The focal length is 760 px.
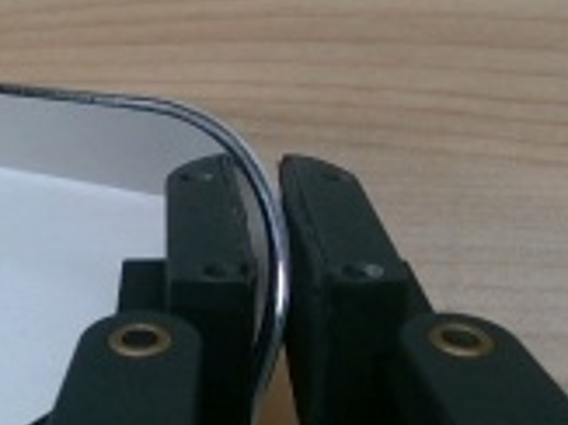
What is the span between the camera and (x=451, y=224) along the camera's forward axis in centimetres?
14.4

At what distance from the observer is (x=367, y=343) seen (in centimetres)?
7.7

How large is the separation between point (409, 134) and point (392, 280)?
8.1 centimetres

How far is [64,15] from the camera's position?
19.1cm

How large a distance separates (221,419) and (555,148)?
9.4 cm

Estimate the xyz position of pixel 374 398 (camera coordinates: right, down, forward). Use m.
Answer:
(0.009, 0.019, 0.078)

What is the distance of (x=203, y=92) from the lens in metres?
0.17

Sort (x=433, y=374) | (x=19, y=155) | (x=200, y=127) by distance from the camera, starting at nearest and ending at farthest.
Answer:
(x=433, y=374) < (x=200, y=127) < (x=19, y=155)

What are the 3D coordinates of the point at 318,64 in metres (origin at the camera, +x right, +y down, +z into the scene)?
(0.007, -0.032, 0.166)

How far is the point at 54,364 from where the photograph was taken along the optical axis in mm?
143

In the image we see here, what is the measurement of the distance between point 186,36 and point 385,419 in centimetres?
12.3

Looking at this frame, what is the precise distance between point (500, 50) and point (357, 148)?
35 mm

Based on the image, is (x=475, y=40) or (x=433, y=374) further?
(x=475, y=40)

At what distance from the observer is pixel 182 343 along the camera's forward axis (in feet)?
0.23

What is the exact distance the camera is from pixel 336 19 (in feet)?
0.56

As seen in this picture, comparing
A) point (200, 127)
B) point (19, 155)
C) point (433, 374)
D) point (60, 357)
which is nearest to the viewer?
point (433, 374)

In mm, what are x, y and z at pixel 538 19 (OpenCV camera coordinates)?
(51, -39, 158)

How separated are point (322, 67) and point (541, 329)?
69 millimetres

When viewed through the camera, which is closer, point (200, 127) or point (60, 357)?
point (200, 127)

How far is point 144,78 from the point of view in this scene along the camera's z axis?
0.18 m

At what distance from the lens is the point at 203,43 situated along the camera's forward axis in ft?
0.58

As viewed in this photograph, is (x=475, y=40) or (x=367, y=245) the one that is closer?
(x=367, y=245)
